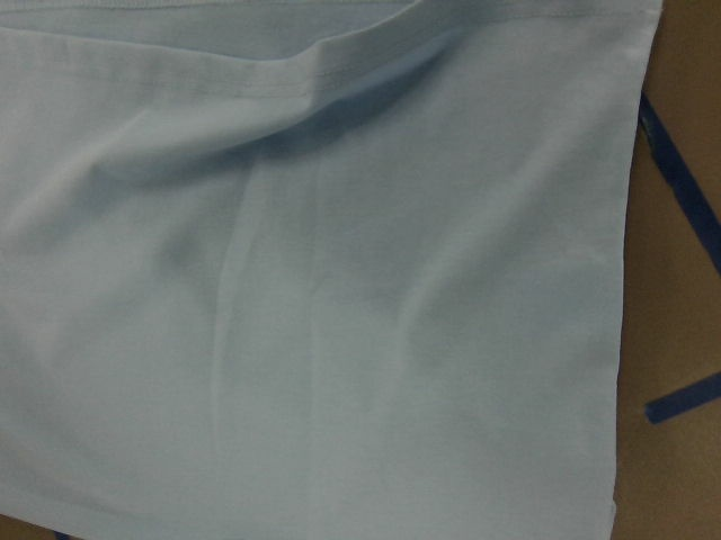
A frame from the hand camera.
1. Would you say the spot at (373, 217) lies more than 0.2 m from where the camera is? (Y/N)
Y.
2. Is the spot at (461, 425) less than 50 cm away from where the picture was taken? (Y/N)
Y.
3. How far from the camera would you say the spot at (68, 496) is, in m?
Approximately 0.318 m.
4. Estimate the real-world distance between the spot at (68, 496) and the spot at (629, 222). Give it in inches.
Approximately 13.8 in.
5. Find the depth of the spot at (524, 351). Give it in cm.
Approximately 24.8 cm.
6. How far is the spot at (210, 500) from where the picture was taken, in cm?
Approximately 29.5 cm.
